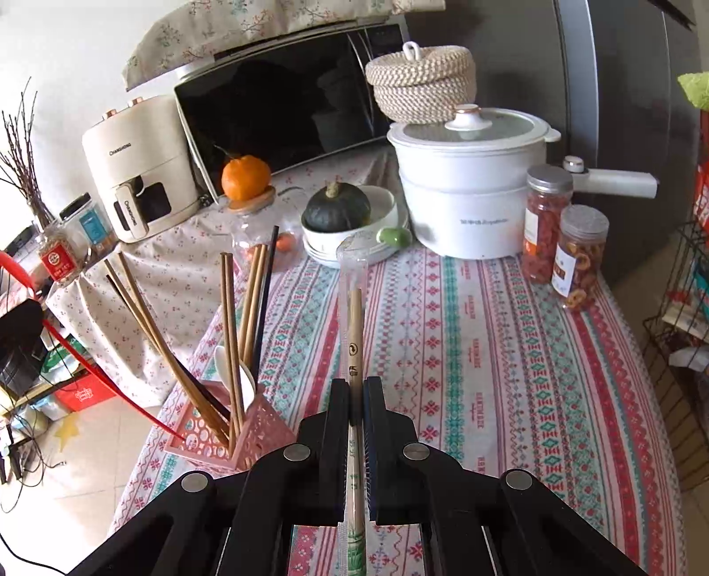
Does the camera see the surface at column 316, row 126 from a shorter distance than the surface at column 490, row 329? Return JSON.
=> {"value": false}
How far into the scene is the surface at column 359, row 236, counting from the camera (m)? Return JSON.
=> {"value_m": 0.450}
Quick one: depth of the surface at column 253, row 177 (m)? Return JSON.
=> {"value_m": 0.468}
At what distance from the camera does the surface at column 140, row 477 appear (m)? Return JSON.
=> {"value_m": 0.287}
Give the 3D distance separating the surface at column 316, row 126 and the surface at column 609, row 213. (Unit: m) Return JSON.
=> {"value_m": 0.633}
